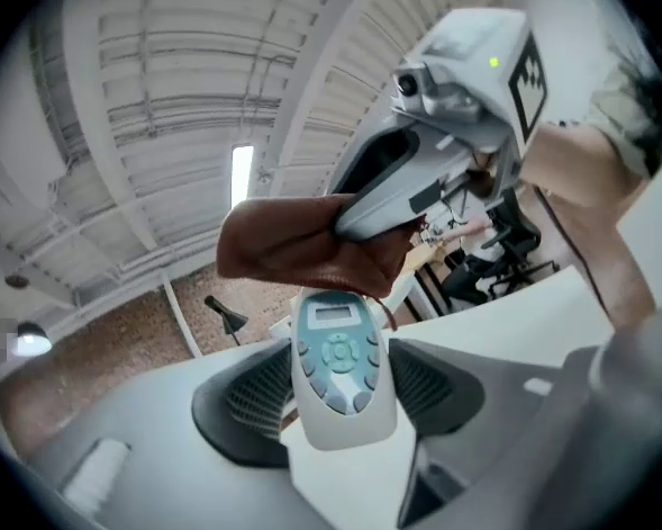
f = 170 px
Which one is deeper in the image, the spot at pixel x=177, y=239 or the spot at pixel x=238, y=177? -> The spot at pixel x=177, y=239.
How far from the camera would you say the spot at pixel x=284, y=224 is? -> Roughly 0.10 m.
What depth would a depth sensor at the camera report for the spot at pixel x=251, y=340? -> Roughly 2.40 m.
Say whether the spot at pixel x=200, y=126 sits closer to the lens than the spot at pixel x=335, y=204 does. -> No.
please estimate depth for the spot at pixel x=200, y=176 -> Roughly 1.66 m.
